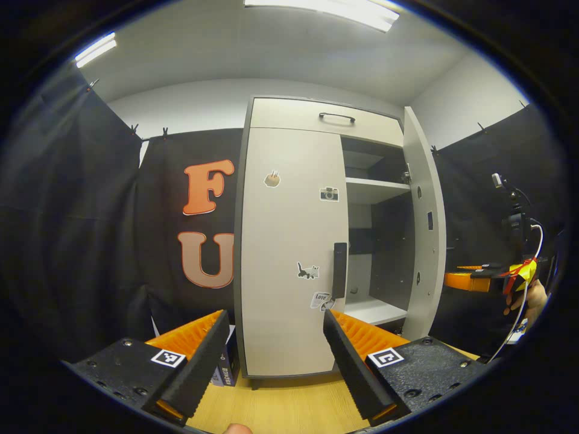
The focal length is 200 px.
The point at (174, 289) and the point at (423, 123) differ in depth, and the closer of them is the point at (174, 289).
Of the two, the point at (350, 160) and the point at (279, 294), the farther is the point at (350, 160).
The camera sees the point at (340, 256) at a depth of 41.6 centimetres.
